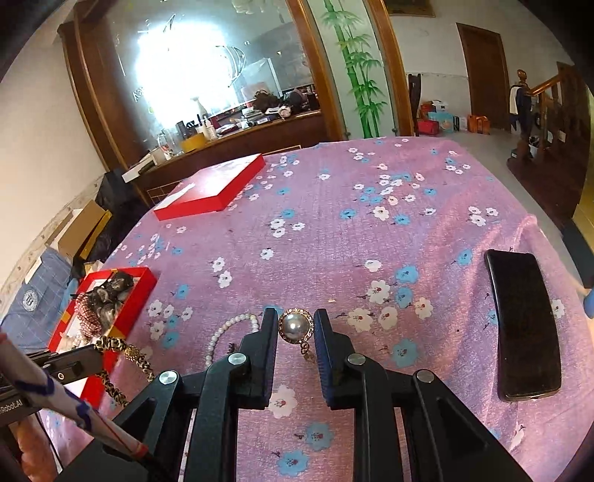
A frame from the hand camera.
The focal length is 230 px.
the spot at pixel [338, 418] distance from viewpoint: 0.130 m
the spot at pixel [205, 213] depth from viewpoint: 0.458 m
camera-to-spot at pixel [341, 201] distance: 0.340 m
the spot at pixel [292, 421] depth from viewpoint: 0.137 m
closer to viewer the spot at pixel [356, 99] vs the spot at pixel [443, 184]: the spot at pixel [443, 184]
